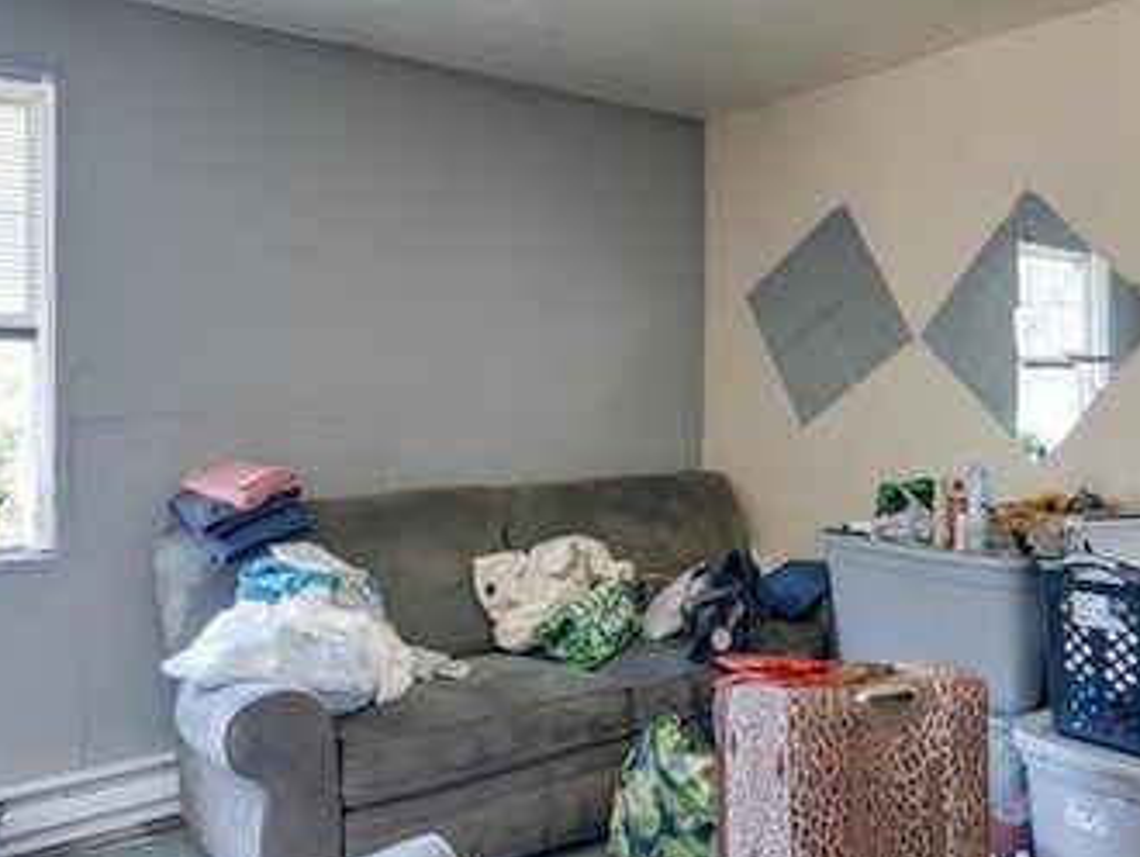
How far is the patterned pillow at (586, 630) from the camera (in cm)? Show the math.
Edges: (537, 655), (634, 582)
True span ~ 38.6 cm
Span in pixels = sqrt((634 - 537)**2 + (655 - 582)**2) = 121 px
Focal length ~ 1030 px
Depth = focal length * true span / span in pixels = 1030 * 38.6 / 121 = 328.6 cm
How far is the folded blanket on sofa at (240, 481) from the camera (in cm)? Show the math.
Edges: (186, 473), (298, 491)
True span ~ 33.5 cm
Span in pixels = sqrt((298 - 186)**2 + (491 - 473)**2) = 113 px
Depth = focal length * true span / span in pixels = 1030 * 33.5 / 113 = 305.4 cm
